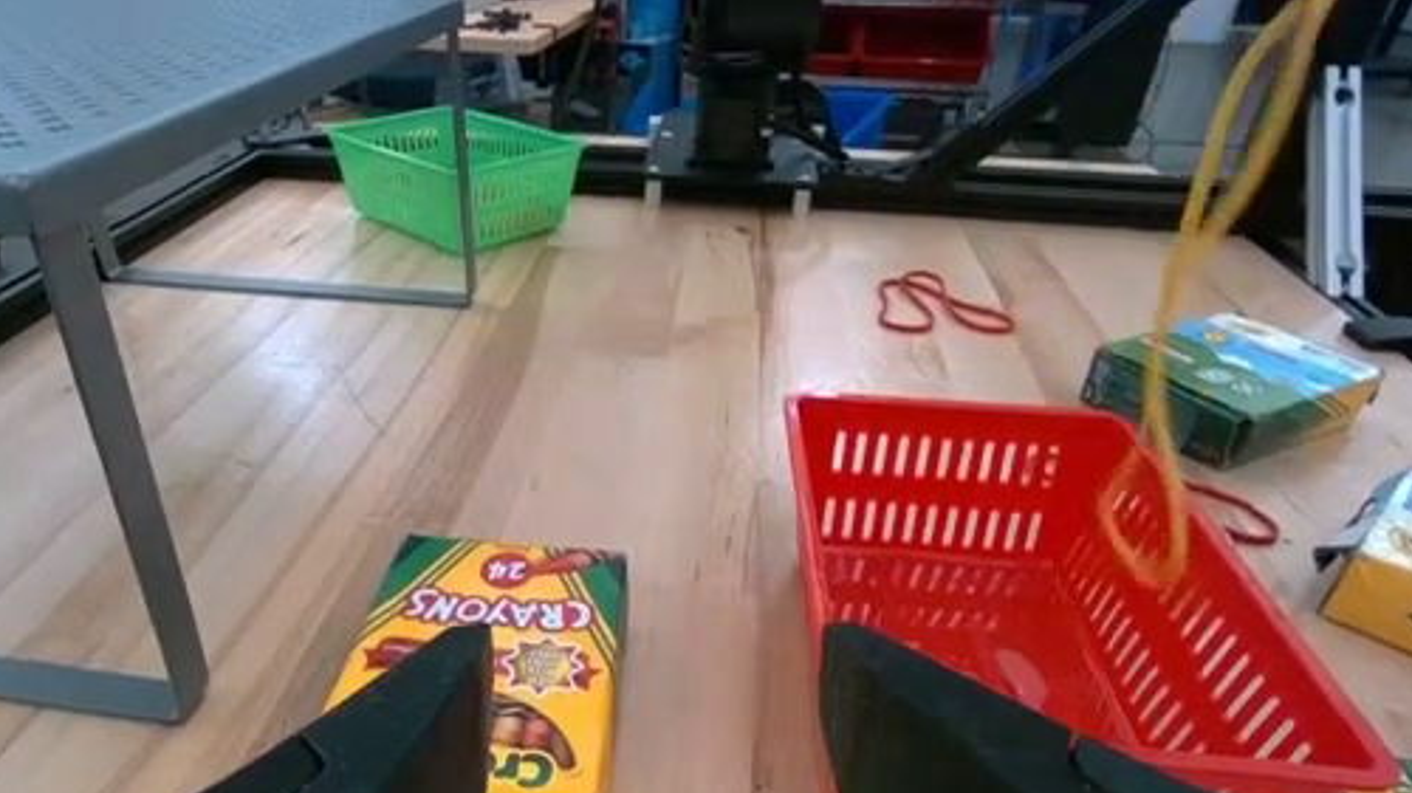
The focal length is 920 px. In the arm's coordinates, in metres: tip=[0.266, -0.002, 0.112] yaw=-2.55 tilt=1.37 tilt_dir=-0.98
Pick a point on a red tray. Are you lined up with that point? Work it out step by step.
Red tray: at (955, 548)
Going straight down, the gripper lands: below the image
Gap right in the image ≈ 0.124 m
Gap up in the image ≈ 0.188 m
Image right, in the arm's axes = (cos(yaw), sin(yaw)) = (cos(-2.55), sin(-2.55)) = (-0.830, -0.558)
Image up, in the arm's axes = (-sin(yaw), cos(yaw)) = (0.558, -0.830)
Move = gap right × image right + gap up × image up = 0.124 × (-0.830, -0.558) + 0.188 × (0.558, -0.830) = (0.002, -0.225) m
Target = tip + move = (0.266, -0.002) + (0.002, -0.225) = (0.268, -0.227) m
Distance to move = √(0.002² + (-0.225)²) = 0.225 m
Lined up (within 0.02 m)? 0.225 ≥ 0.02, so no
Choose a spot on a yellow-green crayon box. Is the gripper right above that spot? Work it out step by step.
Yellow-green crayon box: at (1396, 560)
Going straight down, the gripper lands: below the image
Gap right in the image ≈ 0.249 m
Gap up in the image ≈ 0.153 m
Image right, in the arm's axes = (cos(yaw), sin(yaw)) = (cos(-2.55), sin(-2.55)) = (-0.830, -0.558)
Image up, in the arm's axes = (-sin(yaw), cos(yaw)) = (0.558, -0.830)
Move = gap right × image right + gap up × image up = 0.249 × (-0.830, -0.558) + 0.153 × (0.558, -0.830) = (-0.121, -0.266) m
Target = tip + move = (0.266, -0.002) + (-0.121, -0.266) = (0.145, -0.268) m
Distance to move = √((-0.121)² + (-0.266)²) = 0.292 m
Lined up (within 0.02 m)? 0.292 ≥ 0.02, so no
